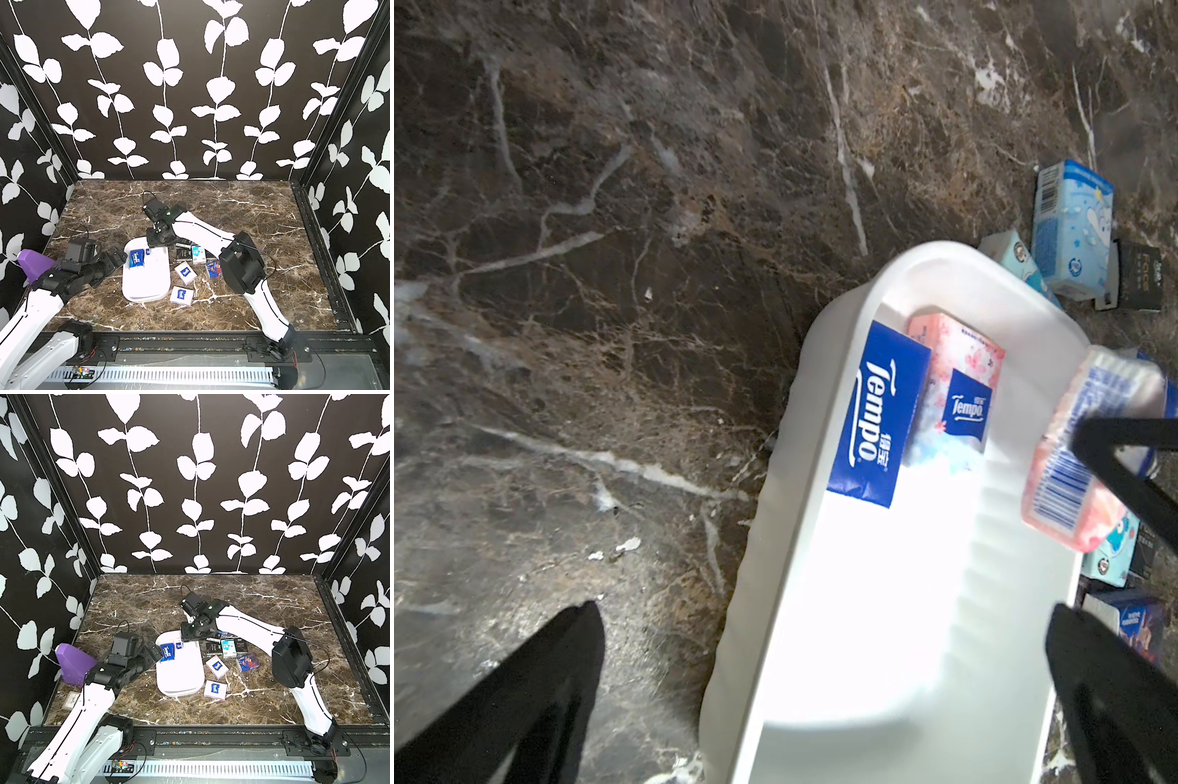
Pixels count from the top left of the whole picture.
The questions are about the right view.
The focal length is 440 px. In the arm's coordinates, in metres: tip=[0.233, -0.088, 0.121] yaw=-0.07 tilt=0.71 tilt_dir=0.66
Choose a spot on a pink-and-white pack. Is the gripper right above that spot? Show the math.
Pink-and-white pack: at (1059, 492)
Spot straight below the gripper: (698, 504)
Error right in the picture ~ 0.117 m
Error up in the picture ~ 0.006 m
Picture right, in the arm's axes = (cos(yaw), sin(yaw)) = (cos(-0.07), sin(-0.07)) = (0.998, -0.070)
Picture up, in the arm's axes = (-sin(yaw), cos(yaw)) = (0.070, 0.998)
Move = error right * picture right + error up * picture up = 0.117 * (0.998, -0.070) + 0.006 * (0.070, 0.998) = (0.117, -0.002) m
Target = tip + move = (0.233, -0.088) + (0.117, -0.002) = (0.350, -0.090) m
Length of the move = sqrt(0.117**2 + (-0.002)**2) = 0.117 m
Lined up (within 0.02 m)? 0.117 >= 0.02, so no
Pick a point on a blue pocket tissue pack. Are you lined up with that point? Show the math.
Blue pocket tissue pack: at (873, 420)
Spot straight below the gripper: (698, 504)
Error right in the picture ~ 0.065 m
Error up in the picture ~ 0.033 m
Picture right, in the arm's axes = (cos(yaw), sin(yaw)) = (cos(-0.07), sin(-0.07)) = (0.998, -0.070)
Picture up, in the arm's axes = (-sin(yaw), cos(yaw)) = (0.070, 0.998)
Move = error right * picture right + error up * picture up = 0.065 * (0.998, -0.070) + 0.033 * (0.070, 0.998) = (0.067, 0.028) m
Target = tip + move = (0.233, -0.088) + (0.067, 0.028) = (0.300, -0.060) m
Length of the move = sqrt(0.067**2 + 0.028**2) = 0.073 m
Lined up (within 0.02 m)? 0.073 >= 0.02, so no
